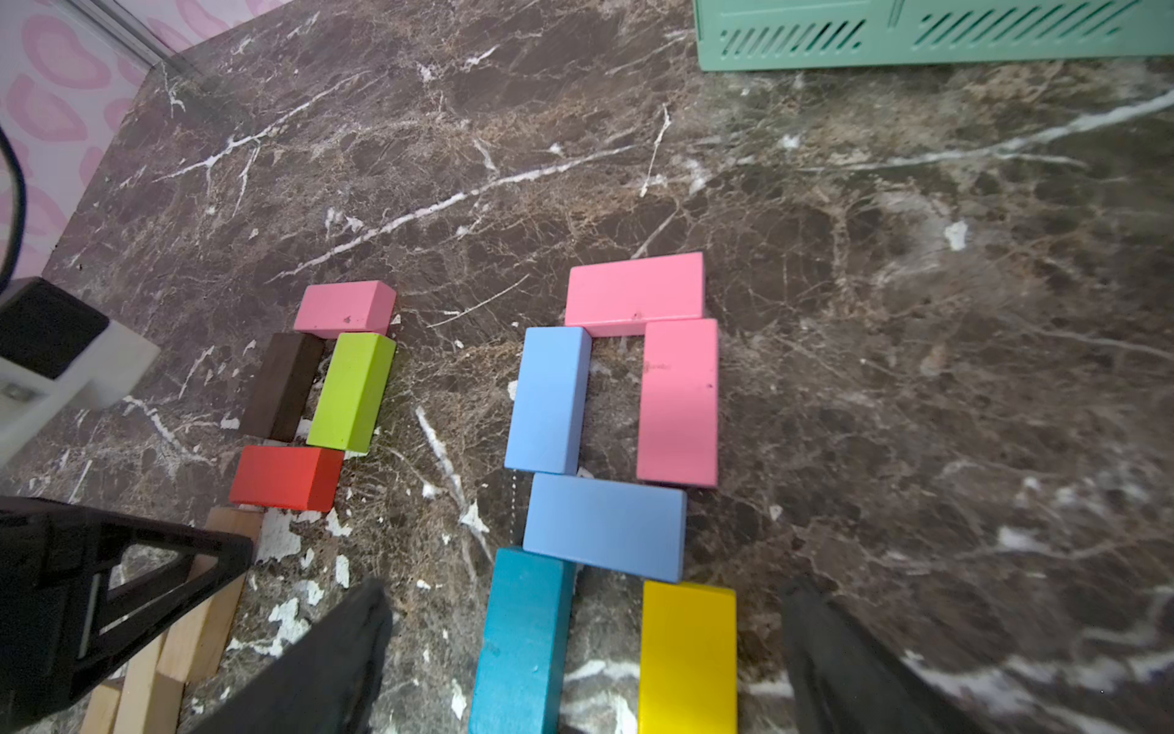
Q1. Do you know how wide the pink block at column 343, row 307 is? Answer in a sentence.
A1. The real width of the pink block at column 343, row 307 is roughly 3.1 cm.

Q2. For this image, determine the depth of the pink block at column 343, row 307. Answer in a sentence.
A2. Seen from the camera, the pink block at column 343, row 307 lies at a depth of 24.3 cm.

